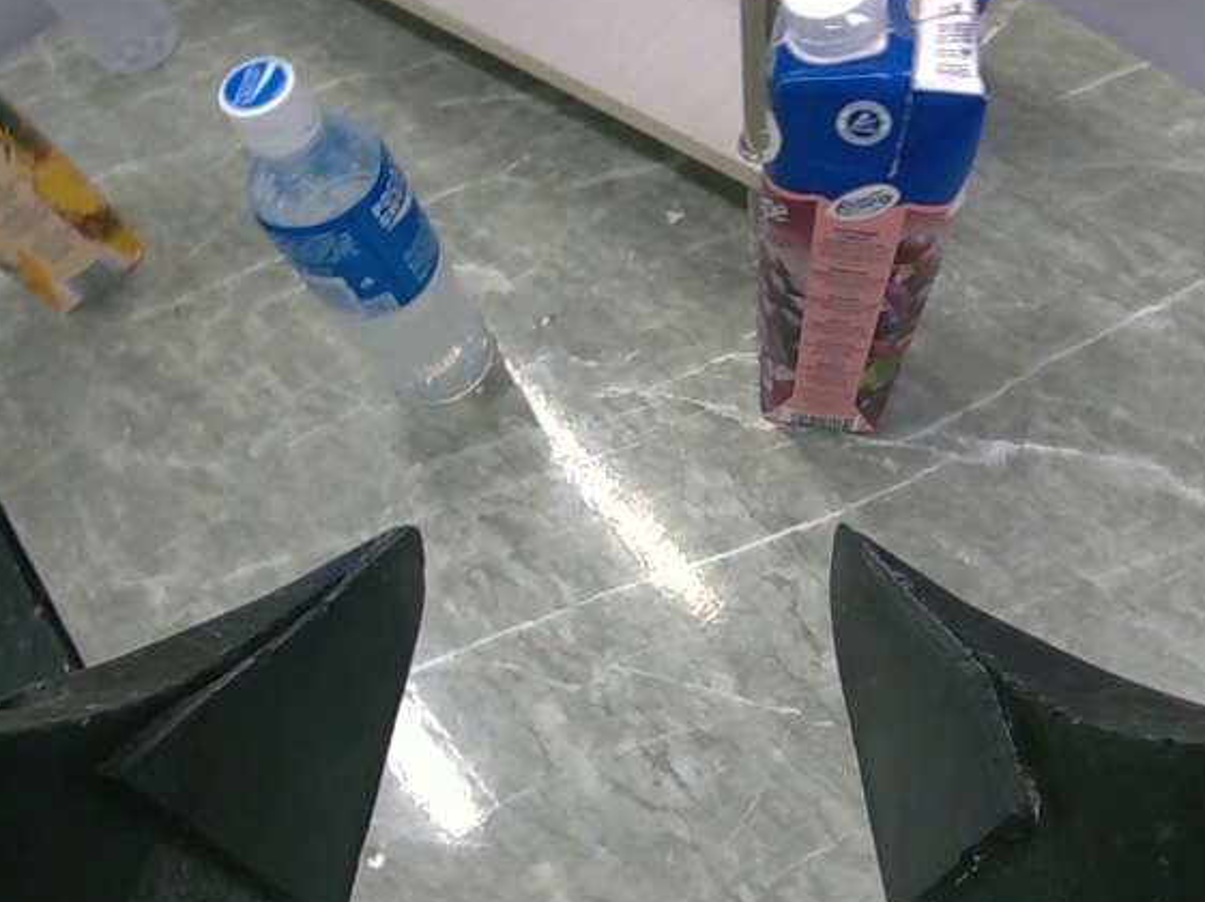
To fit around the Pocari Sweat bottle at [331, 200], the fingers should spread 5.8 cm.
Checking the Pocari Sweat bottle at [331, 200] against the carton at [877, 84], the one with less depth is the carton.
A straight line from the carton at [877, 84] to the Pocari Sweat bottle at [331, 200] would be 21.4 cm long.
